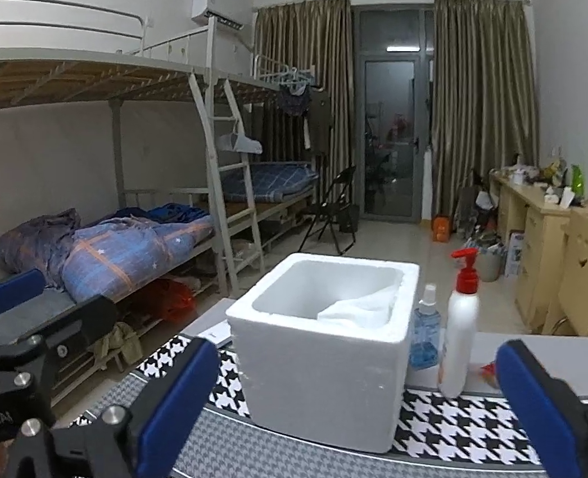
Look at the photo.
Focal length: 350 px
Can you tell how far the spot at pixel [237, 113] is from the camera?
2.14 m

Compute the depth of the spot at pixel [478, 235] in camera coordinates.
2.46 m

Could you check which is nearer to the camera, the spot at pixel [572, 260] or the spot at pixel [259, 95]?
The spot at pixel [572, 260]

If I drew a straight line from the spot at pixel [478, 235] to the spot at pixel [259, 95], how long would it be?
2.35 m

